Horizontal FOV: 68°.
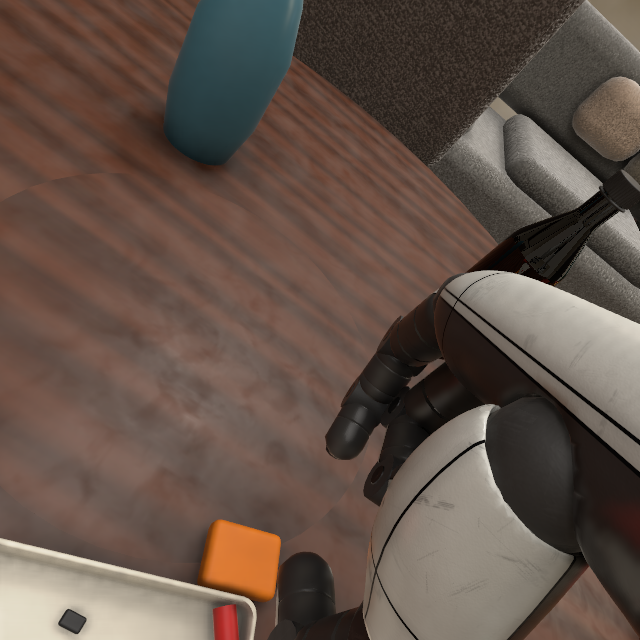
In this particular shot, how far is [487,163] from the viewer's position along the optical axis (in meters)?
1.803

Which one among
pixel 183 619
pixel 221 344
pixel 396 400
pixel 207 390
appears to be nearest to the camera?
pixel 396 400

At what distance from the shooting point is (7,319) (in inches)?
12.49

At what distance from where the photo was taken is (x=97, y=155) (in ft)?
1.468

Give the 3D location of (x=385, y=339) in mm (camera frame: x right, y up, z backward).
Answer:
(32, -10, -234)

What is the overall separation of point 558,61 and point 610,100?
281mm

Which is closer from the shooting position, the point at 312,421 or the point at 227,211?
the point at 312,421

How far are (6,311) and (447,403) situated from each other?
294 millimetres

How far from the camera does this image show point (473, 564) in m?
0.095

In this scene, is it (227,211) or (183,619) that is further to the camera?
(227,211)

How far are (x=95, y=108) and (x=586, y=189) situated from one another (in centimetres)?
207.1

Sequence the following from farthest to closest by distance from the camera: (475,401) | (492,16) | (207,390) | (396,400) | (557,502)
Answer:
(492,16) → (207,390) → (396,400) → (475,401) → (557,502)

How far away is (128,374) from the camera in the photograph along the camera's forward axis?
34.2 cm

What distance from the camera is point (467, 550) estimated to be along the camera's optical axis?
0.312 feet

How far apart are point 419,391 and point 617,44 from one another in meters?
2.467

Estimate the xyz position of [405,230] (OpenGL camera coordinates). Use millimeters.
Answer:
(127, 133, -706)

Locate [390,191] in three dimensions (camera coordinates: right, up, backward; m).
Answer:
(0.112, 0.204, -0.754)

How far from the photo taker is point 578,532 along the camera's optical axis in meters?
0.085

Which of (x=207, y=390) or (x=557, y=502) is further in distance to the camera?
(x=207, y=390)

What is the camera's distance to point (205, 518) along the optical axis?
1.033ft

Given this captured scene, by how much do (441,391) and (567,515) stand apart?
0.372 feet

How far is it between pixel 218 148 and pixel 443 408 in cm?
41.4

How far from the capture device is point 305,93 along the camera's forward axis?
787 millimetres
